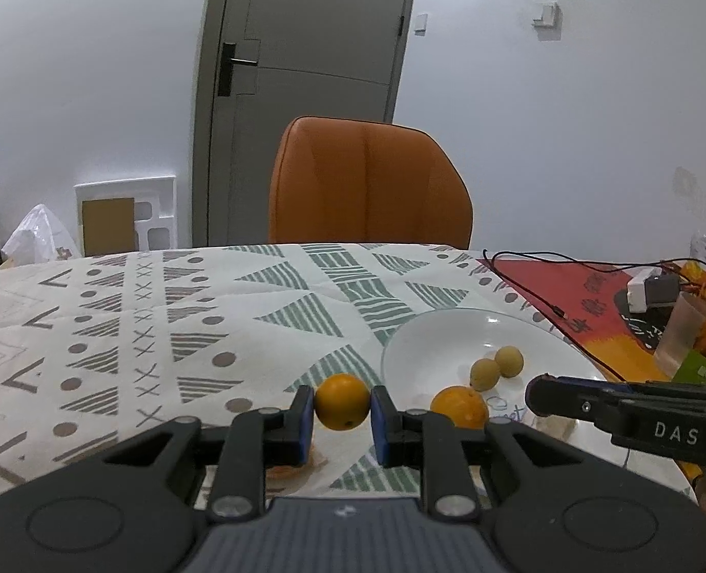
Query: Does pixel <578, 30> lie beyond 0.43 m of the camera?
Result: Yes
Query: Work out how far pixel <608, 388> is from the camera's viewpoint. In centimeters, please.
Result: Maybe 15.2 cm.
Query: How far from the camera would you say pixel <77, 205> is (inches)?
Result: I'd estimate 50.6 in.
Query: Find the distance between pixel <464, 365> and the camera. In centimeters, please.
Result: The camera is 31.6 cm from pixel <464, 365>.
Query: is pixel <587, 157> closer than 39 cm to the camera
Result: No
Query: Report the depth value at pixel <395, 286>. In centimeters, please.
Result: 43.8 cm or so.
